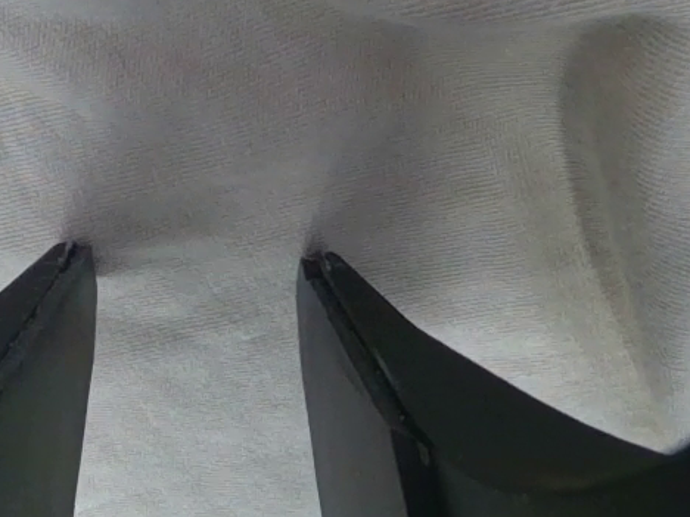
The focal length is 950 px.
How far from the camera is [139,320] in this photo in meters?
0.16

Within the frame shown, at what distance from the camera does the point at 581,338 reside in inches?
6.35

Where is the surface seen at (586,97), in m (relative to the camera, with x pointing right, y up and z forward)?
(0.032, 0.022, 0.134)

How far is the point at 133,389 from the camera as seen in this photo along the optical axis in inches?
6.71

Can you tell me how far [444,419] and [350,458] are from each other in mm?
17

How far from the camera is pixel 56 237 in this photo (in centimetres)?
14.9

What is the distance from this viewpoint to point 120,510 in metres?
0.19

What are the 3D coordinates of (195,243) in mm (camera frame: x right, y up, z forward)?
(-24, 2, 150)

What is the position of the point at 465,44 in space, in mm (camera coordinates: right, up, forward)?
(16, 29, 128)

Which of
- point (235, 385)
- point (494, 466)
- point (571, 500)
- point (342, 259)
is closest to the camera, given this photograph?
point (571, 500)

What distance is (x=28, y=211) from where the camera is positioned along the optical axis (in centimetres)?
14.6

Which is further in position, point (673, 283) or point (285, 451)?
point (285, 451)

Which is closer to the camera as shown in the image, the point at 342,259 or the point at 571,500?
the point at 571,500

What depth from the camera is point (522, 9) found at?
0.412ft

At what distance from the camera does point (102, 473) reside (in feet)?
0.61

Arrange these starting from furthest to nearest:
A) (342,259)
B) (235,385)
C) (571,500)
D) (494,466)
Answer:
(235,385), (342,259), (494,466), (571,500)

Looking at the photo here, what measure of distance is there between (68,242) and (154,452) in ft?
0.18

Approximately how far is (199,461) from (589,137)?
0.09m

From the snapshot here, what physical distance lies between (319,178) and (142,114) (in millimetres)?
28

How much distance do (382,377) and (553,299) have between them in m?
0.07

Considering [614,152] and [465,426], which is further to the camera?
[614,152]

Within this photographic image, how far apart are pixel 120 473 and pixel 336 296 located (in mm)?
86

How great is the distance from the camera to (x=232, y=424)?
0.577ft
